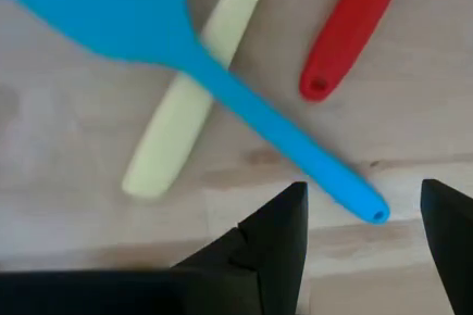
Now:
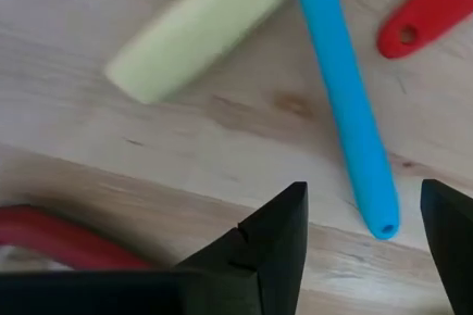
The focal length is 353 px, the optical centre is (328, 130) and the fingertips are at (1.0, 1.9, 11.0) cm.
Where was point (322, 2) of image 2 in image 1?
[239, 98]
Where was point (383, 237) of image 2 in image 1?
[378, 222]
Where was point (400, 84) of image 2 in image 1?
[335, 114]
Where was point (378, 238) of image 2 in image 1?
[374, 223]
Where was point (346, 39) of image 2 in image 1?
[266, 108]
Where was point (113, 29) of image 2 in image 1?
[115, 159]
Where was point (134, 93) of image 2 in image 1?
[146, 193]
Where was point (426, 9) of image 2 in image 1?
[323, 62]
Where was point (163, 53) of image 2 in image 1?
[154, 163]
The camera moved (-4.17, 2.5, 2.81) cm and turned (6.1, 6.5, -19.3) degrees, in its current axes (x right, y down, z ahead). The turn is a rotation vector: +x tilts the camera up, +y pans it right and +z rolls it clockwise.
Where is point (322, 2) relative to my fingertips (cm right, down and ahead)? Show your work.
Same point in image 1: (239, 98)
Lens distortion: small
With the camera's turn undone = (239, 98) rotated by (-6.1, -6.5, 19.3) degrees = (207, 99)
Disparity in x = 207 − 322 = -115 px
Pixels from centre = 207 − 328 = -121 px
Depth = (focal length × move right − pixels from centre × move ahead) ÷ disparity = (353 × (-4.17) − (-121) × 2.81) ÷ (-115) = (-1472.01 − (-340.01)) ÷ (-115) = -1132 ÷ (-115) = 9.8 cm
Right of the camera = (x − centre x) × depth ÷ focal length = (322 − 328) × 9.8 ÷ 353 = -0.2 cm
Down from the camera = (y − centre y) × depth ÷ focal length = (2 − 130) × 9.8 ÷ 353 = -3.6 cm
Offset = (right, down, depth) − fingertips = (-0.2, -3.6, 9.8) − (1.0, 1.9, 11.0) = (-1.2, -5.5, -1.2) cm
Would closing now pinch that exact spot? no
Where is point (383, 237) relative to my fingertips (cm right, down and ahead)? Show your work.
Same point in image 1: (378, 222)
Lens distortion: small
With the camera's turn undone = (378, 222) rotated by (-6.1, -6.5, 19.3) degrees = (299, 267)
Disparity in x = 299 − 383 = -84 px
Pixels from centre = 299 − 328 = -29 px
Depth = (focal length × move right − pixels from centre × move ahead) ÷ disparity = (353 × (-4.17) − (-29) × 2.81) ÷ (-84) = (-1472.01 − (-81.49)) ÷ (-84) = -1390.52 ÷ (-84) = 16.6 cm
Right of the camera = (x − centre x) × depth ÷ focal length = (383 − 328) × 16.6 ÷ 353 = 2.6 cm
Down from the camera = (y − centre y) × depth ÷ focal length = (237 − 130) × 16.6 ÷ 353 = 5.0 cm
Offset = (right, down, depth) − fingertips = (2.6, 5.0, 16.6) − (1.0, 1.9, 11.0) = (1.6, 3.1, 5.6) cm
Would closing now pinch that exact spot? no
